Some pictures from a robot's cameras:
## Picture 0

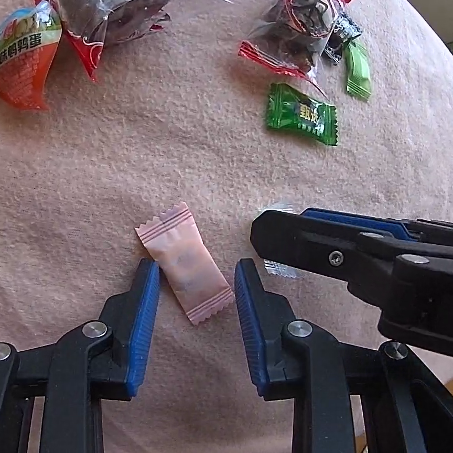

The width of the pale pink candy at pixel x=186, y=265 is 20 millimeters.
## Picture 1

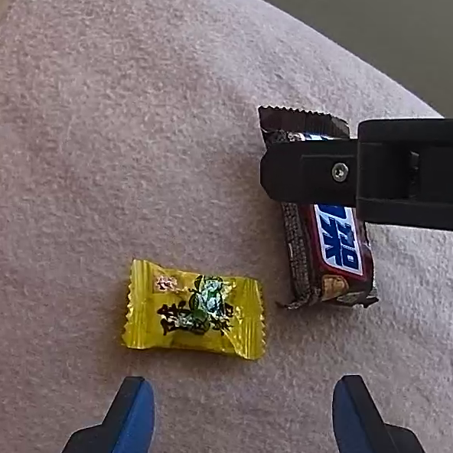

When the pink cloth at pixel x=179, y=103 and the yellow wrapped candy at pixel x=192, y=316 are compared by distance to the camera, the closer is the yellow wrapped candy.
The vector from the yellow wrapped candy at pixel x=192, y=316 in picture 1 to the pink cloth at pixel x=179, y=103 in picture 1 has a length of 80 millimeters.
